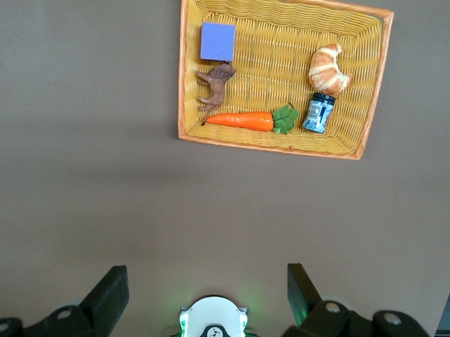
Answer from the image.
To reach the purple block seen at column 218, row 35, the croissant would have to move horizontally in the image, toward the left.
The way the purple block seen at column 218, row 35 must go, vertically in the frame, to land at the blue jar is down.
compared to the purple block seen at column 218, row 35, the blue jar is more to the right in this shot.
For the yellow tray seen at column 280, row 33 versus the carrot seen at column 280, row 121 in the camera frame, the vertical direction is up.
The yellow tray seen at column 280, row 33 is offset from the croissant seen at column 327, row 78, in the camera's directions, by 4 inches left, 4 inches up and 0 inches forward.
